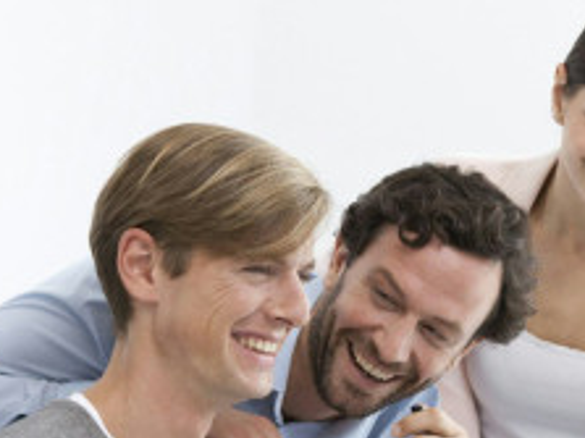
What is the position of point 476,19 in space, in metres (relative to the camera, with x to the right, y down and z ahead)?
(0.30, -0.33, 2.84)

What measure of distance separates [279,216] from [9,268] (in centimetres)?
104

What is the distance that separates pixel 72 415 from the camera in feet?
4.69

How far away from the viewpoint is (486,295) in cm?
171

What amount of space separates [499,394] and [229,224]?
74 cm

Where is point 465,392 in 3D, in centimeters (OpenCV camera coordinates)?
(22, 22, 214)

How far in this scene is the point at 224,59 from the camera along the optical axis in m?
2.97

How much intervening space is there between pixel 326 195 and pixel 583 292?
2.37 feet

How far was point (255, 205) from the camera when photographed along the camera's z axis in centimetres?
148

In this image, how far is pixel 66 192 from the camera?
8.43 ft

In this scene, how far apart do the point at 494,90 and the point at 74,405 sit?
152 centimetres

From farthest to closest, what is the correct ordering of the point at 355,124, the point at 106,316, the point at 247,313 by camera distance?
the point at 355,124 > the point at 106,316 > the point at 247,313

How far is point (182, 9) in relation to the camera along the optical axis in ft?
9.37

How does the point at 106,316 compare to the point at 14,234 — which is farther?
the point at 14,234

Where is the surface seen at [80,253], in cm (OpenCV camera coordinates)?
(-32, 5, 259)

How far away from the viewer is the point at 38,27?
251cm

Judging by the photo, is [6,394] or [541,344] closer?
[6,394]

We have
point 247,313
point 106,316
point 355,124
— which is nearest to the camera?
point 247,313

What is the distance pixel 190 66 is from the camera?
2.88 m

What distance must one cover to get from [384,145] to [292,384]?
120 cm

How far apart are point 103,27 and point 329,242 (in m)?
0.56

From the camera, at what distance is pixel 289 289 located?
1.51 meters
